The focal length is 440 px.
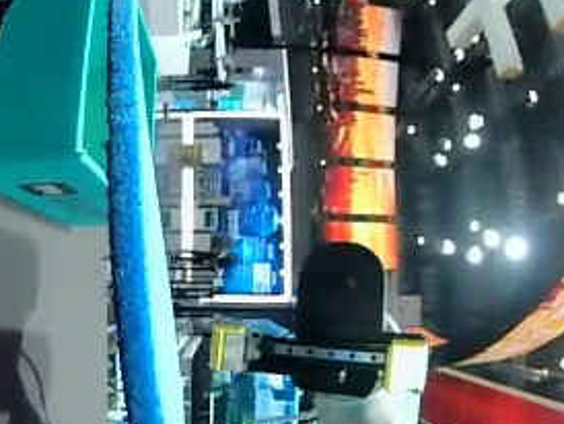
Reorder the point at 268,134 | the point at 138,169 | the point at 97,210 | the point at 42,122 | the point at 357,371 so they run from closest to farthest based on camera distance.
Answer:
the point at 138,169, the point at 357,371, the point at 42,122, the point at 97,210, the point at 268,134

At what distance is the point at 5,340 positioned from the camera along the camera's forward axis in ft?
1.37

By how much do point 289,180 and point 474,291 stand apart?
3146mm

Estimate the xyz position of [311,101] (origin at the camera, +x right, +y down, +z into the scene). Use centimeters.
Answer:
(51.5, -176.3, 684.3)

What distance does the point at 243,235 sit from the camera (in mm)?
6306

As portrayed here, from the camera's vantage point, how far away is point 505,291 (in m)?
4.93

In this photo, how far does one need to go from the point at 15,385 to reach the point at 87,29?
0.42 meters

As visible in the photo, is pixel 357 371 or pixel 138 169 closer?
pixel 138 169

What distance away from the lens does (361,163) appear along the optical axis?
6.91m

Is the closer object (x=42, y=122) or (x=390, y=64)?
(x=42, y=122)

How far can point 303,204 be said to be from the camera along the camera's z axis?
665.6cm

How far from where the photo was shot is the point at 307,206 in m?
6.67

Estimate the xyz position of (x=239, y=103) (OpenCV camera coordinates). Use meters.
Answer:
(-0.601, -1.678, 6.595)

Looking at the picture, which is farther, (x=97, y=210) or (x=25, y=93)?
(x=97, y=210)

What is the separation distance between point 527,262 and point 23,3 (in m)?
5.46

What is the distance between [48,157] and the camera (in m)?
0.32

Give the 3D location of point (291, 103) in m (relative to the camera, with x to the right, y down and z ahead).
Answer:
(0.187, -1.714, 6.795)

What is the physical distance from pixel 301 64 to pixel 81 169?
6928mm

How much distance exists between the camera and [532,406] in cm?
363.4

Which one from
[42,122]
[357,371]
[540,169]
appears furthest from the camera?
[540,169]

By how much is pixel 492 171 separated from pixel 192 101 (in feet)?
14.51

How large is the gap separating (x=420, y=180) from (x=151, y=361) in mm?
7113

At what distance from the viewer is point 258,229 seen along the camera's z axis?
638.9 centimetres
